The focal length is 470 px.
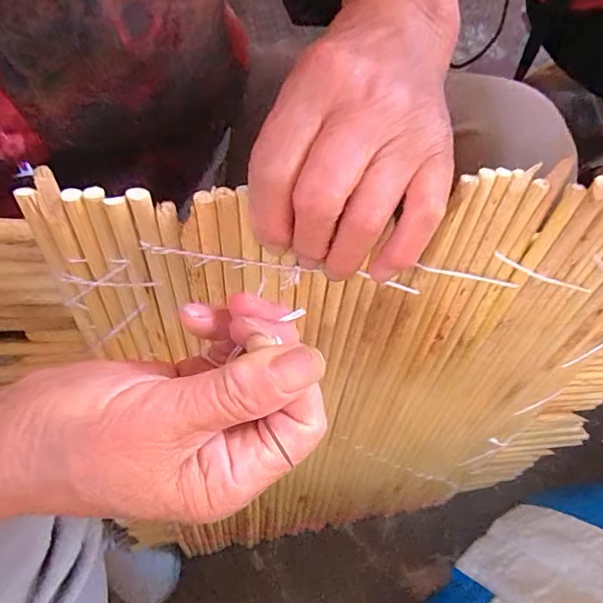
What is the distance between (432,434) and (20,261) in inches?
11.81

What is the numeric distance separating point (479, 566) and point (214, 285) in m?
0.38

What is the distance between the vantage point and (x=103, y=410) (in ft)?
0.47

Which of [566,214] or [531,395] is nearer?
[566,214]

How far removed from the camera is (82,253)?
216 mm

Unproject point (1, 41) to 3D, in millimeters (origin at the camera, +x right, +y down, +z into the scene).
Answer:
(-94, -81, 178)

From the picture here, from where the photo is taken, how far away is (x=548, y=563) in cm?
34.6

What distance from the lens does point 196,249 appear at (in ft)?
0.72

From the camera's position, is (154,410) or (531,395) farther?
(531,395)

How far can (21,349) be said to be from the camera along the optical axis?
0.879 feet

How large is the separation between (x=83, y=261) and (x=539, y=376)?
288 mm

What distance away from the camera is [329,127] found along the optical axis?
180 millimetres

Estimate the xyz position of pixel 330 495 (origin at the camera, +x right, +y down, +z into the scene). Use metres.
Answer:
(0.031, 0.199, 0.449)

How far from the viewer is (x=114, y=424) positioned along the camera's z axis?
141 millimetres

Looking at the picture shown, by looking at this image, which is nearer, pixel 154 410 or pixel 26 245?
pixel 154 410

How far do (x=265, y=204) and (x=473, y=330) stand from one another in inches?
6.07

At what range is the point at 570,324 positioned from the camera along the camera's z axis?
269 millimetres

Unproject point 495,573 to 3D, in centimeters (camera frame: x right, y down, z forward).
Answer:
(18.1, 25.5, 38.5)

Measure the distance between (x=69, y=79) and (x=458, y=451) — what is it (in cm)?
37.9

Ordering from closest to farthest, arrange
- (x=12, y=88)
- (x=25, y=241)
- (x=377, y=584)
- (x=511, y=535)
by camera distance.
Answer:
(x=12, y=88) < (x=25, y=241) < (x=511, y=535) < (x=377, y=584)

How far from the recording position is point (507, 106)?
268 mm

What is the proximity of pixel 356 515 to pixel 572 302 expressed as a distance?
0.38 meters

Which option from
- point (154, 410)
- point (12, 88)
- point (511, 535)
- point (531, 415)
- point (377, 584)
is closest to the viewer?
point (154, 410)
